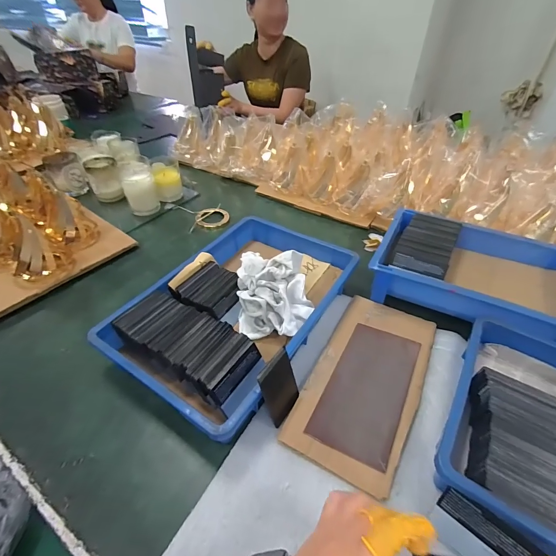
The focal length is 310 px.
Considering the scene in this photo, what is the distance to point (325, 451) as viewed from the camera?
364 mm

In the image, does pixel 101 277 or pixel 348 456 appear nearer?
pixel 348 456

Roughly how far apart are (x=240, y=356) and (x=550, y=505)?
0.33 metres

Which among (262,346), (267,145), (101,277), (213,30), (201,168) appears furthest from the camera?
(213,30)

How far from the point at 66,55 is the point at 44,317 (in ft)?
3.96

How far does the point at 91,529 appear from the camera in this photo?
1.031 feet

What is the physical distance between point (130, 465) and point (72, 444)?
7.5 centimetres

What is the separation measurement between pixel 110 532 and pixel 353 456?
26.3 centimetres

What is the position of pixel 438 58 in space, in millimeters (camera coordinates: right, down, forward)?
(782, -1072, 1527)

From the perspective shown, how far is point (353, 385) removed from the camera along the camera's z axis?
1.378 feet

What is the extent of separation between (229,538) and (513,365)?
1.396 ft

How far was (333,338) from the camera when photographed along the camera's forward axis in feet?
1.58

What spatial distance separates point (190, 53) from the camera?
1106 millimetres

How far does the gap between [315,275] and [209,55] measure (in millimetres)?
1033

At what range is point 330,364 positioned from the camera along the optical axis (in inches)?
17.42

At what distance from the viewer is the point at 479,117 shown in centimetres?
161.1

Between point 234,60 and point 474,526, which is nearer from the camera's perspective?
point 474,526

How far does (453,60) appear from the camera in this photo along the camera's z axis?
1520 mm

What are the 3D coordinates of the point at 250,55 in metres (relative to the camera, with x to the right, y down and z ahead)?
(-0.123, -0.979, 1.376)

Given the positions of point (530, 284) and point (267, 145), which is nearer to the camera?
point (530, 284)

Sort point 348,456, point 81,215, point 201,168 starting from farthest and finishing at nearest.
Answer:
1. point 201,168
2. point 81,215
3. point 348,456

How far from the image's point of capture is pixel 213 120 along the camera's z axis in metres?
0.88

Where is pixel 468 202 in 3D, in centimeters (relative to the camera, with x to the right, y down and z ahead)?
(38.6, -15.4, 63.7)
